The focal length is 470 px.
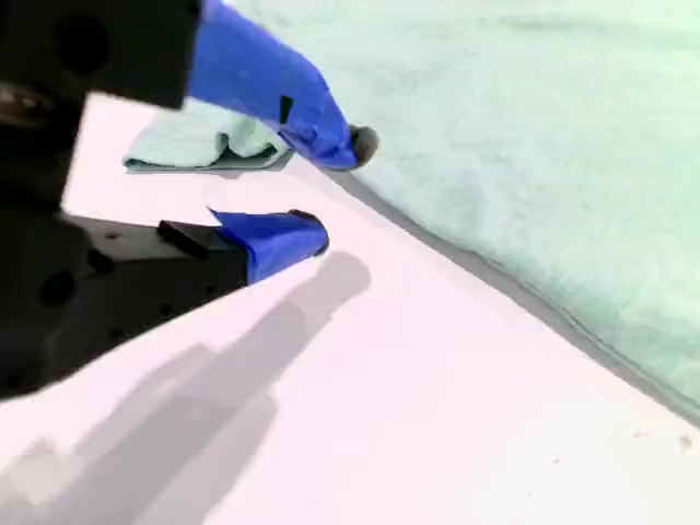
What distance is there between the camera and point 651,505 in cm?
9.5
